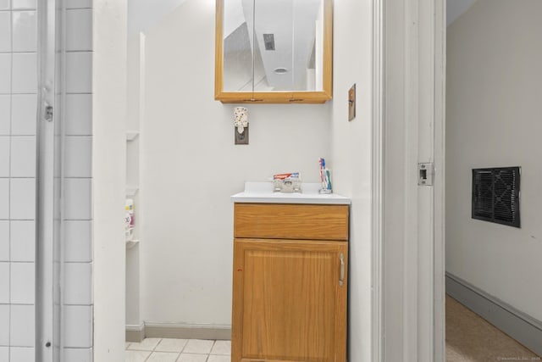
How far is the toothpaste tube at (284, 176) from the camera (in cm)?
182.2
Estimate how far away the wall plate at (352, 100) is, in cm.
132.1
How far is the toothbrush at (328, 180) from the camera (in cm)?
181.9
